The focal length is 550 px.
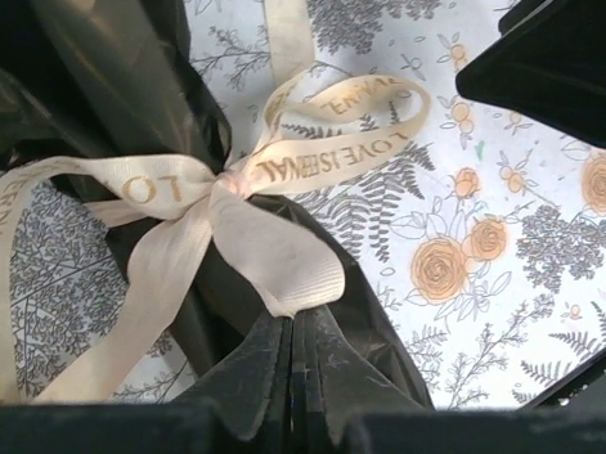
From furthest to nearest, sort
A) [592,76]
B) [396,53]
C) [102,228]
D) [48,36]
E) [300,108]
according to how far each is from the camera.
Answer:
1. [396,53]
2. [300,108]
3. [102,228]
4. [592,76]
5. [48,36]

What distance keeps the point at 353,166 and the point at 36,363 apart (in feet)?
0.615

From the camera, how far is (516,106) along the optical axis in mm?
244

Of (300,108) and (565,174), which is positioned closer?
(300,108)

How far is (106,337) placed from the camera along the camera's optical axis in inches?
10.45

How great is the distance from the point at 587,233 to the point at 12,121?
14.14 inches

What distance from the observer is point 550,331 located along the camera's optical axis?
0.371 meters

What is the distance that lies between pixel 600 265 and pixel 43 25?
376mm

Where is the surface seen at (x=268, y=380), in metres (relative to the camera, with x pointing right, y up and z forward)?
(-0.005, -0.024, 0.086)

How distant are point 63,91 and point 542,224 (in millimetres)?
308

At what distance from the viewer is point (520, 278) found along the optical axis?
36.2 cm

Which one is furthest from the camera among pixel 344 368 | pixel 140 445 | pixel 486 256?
pixel 486 256

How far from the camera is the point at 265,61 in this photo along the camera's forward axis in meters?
0.300

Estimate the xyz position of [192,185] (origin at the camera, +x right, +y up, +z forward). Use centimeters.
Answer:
(-3.6, 1.3, 18.4)

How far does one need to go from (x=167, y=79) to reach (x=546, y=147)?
0.280 metres

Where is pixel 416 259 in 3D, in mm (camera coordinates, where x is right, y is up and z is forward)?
(69, -20, 334)

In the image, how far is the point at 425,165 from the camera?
1.100 ft

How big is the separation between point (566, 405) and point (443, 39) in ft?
0.853

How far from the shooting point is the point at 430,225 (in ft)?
1.106

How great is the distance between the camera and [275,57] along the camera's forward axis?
0.991 feet

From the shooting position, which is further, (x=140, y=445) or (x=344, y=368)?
(x=344, y=368)

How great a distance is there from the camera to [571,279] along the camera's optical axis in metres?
0.377

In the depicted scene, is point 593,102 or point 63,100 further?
point 593,102
